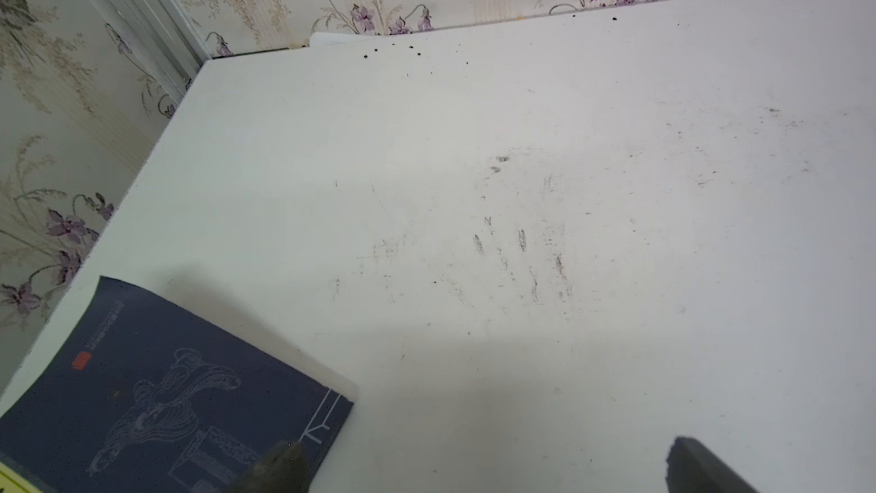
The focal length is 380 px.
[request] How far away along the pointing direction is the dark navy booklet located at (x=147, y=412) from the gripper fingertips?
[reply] 2.4in
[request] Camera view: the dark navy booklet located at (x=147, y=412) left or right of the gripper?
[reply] left
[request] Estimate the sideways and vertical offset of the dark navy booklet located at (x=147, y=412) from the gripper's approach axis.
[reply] left by 6.2in, down by 2.2in
